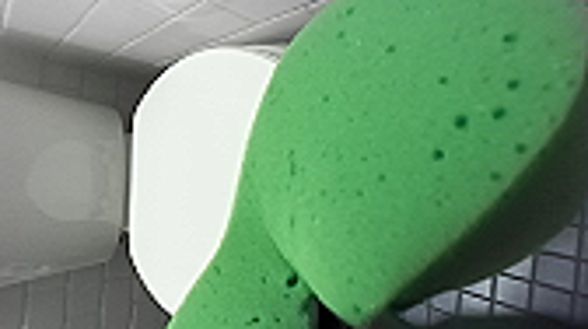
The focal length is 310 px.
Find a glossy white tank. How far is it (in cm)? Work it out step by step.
Position in the image: (61, 141)
Opposite edges: (63, 99), (63, 267)
Span in the image = 267 - 99 = 168 px
Actual span ≈ 32.1 cm
Distance from the camera = focal length · actual span / span in the image = 310 · 32.1 / 168 = 59.2 cm
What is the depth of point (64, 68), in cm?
69.8
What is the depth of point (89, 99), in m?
0.734
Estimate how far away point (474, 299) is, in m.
0.554
